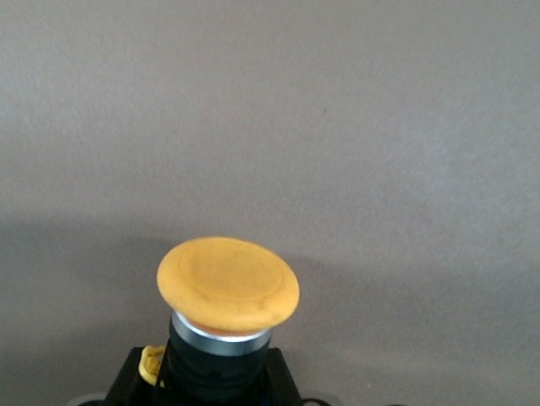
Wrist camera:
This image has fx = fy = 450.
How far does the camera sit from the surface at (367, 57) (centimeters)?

18.6

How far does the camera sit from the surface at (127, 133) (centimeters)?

18.5

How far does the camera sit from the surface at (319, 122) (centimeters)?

18.6

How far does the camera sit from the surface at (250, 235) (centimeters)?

18.5

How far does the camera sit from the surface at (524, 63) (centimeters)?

18.8

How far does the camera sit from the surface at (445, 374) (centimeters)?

18.6

